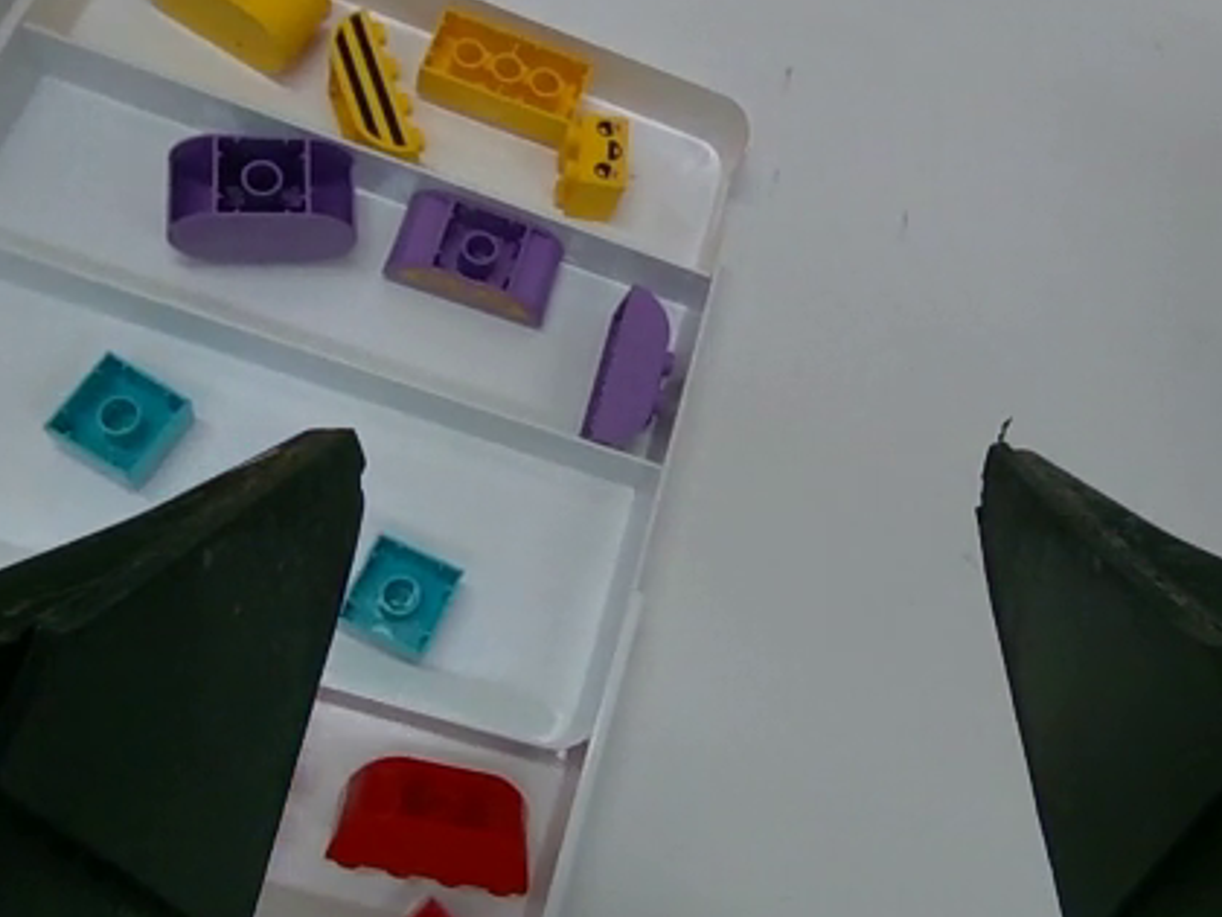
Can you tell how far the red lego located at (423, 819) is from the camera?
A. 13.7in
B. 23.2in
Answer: A
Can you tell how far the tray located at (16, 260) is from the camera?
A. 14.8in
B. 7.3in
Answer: A
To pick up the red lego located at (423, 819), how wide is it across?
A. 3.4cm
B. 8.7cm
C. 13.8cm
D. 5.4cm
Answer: A
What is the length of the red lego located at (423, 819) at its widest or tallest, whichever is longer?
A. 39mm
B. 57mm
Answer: B
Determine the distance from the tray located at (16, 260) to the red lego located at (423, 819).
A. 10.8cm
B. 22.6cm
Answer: B
